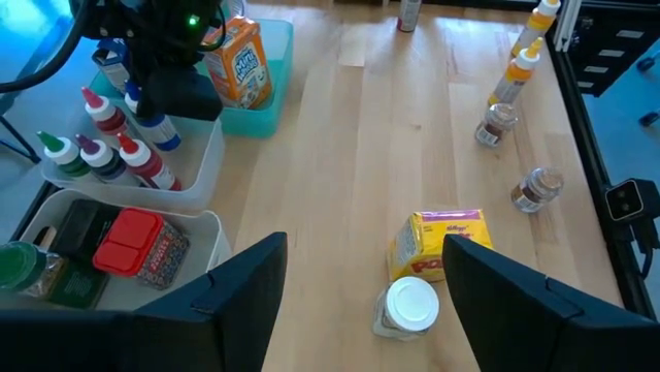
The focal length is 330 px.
> Suppose the frame were flipped horizontally; would the green-lidded jar at (39, 275) then be leftward of the white-capped jar at (408, 303)?
No
> If the image is given a quarter turn clockwise, would the green-lidded jar at (39, 275) end up above or below the white-capped jar at (408, 303)?
Above
